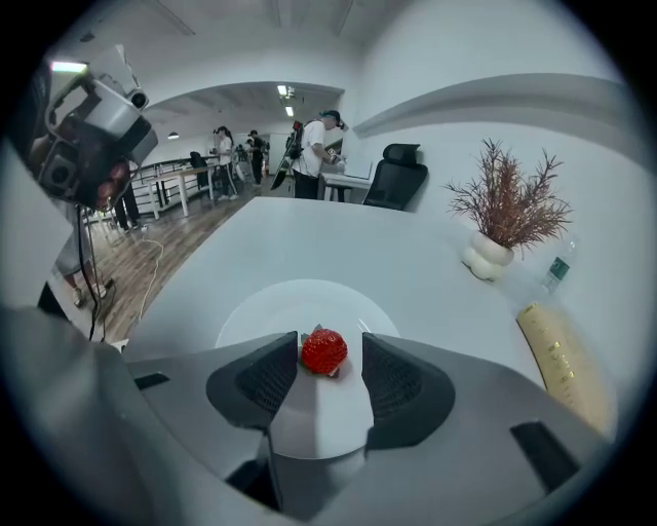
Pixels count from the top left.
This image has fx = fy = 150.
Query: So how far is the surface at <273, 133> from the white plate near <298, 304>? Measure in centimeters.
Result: 501.4
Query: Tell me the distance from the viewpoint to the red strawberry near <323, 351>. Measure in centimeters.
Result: 10.9
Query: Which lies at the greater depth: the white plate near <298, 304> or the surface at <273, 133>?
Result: surface at <273, 133>
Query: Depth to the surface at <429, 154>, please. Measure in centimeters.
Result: 84.4
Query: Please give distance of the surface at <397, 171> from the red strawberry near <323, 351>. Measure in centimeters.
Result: 133.9
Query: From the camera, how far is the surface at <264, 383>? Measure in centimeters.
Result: 6.9
